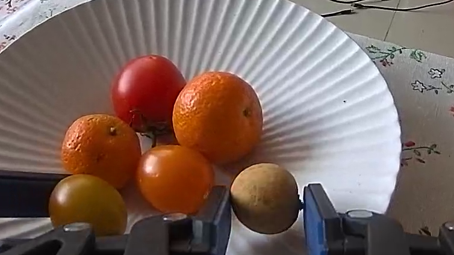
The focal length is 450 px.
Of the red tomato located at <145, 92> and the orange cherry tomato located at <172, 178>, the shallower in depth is the orange cherry tomato.
